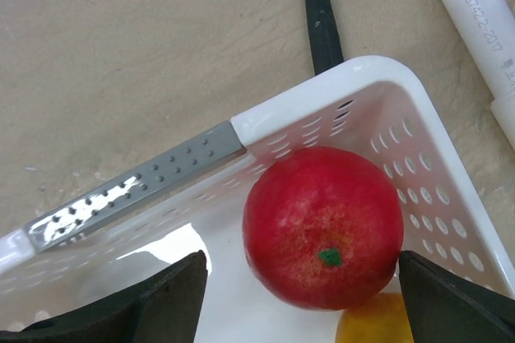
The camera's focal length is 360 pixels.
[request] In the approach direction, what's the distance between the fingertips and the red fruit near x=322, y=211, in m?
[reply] In the gripper's forward direction, the gap from the tips to the red fruit near x=322, y=211 measures 0.008 m.
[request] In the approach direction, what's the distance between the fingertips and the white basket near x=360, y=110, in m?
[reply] In the gripper's forward direction, the gap from the tips to the white basket near x=360, y=110 measures 0.052 m.
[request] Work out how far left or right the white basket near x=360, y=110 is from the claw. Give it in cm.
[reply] Measured left/right from the fingertips, the white basket near x=360, y=110 sits 2.5 cm right.
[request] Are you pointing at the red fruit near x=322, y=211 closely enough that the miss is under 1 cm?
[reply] No
